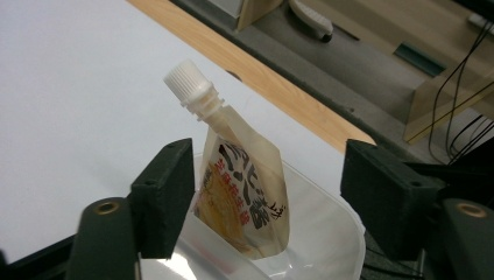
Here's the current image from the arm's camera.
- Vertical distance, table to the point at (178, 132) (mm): 0
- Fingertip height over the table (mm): 152
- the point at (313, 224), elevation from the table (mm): 54
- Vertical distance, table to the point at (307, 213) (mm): 60
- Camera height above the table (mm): 241
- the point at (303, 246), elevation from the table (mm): 25
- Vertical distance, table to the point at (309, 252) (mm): 24
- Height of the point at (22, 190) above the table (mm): 0
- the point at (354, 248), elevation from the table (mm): 80
